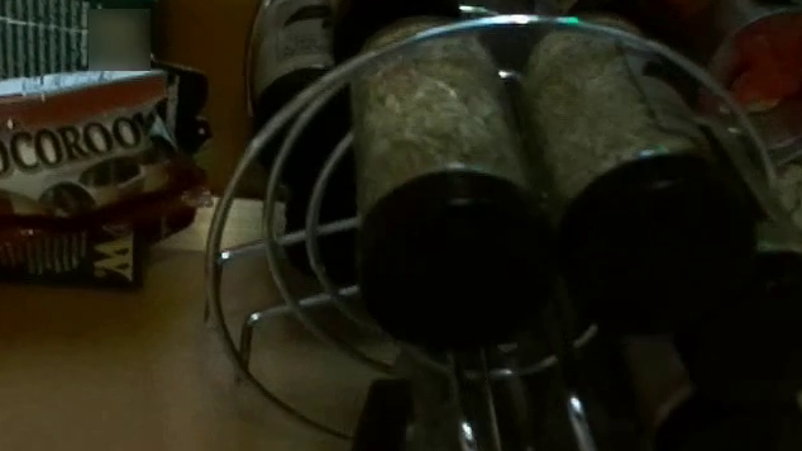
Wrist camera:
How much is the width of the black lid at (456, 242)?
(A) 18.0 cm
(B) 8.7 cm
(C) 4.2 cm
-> C
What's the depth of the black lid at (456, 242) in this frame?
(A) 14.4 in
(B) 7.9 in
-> B
